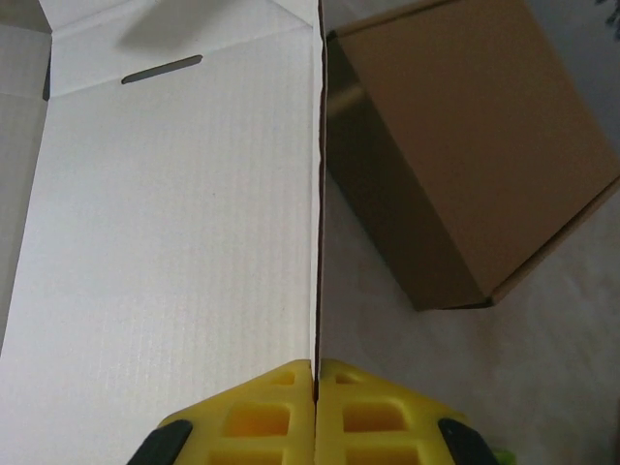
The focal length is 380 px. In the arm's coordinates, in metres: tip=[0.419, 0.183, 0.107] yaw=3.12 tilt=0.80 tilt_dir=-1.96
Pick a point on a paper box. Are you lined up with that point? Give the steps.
Paper box: at (174, 242)
Going straight down, the gripper lands at: (240, 365)
Offset right in the picture ≈ -0.034 m
Offset up in the picture ≈ 0.044 m
Picture right, in the arm's axes = (cos(yaw), sin(yaw)) = (cos(3.12), sin(3.12)) = (-1.000, 0.022)
Picture up, in the arm's axes = (-sin(yaw), cos(yaw)) = (-0.022, -1.000)
Move = offset right × picture right + offset up × picture up = -0.034 × (-1.000, 0.022) + 0.044 × (-0.022, -1.000) = (0.033, -0.045) m
New position = tip + move = (0.419, 0.183) + (0.033, -0.045) = (0.452, 0.138) m
Length of the move = √(0.033² + (-0.045)²) = 0.056 m
Lined up (within 0.02 m)? 0.056 ≥ 0.02, so no
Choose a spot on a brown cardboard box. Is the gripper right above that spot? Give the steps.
Brown cardboard box: at (465, 165)
Going straight down, the gripper lands at: (240, 365)
Offset right in the picture ≈ 0.099 m
Offset up in the picture ≈ 0.094 m
Picture right, in the arm's axes = (cos(yaw), sin(yaw)) = (cos(3.12), sin(3.12)) = (-1.000, 0.022)
Picture up, in the arm's axes = (-sin(yaw), cos(yaw)) = (-0.022, -1.000)
Move = offset right × picture right + offset up × picture up = 0.099 × (-1.000, 0.022) + 0.094 × (-0.022, -1.000) = (-0.101, -0.092) m
New position = tip + move = (0.419, 0.183) + (-0.101, -0.092) = (0.318, 0.091) m
Length of the move = √((-0.101)² + (-0.092)²) = 0.137 m
Lined up (within 0.02 m)? 0.137 ≥ 0.02, so no
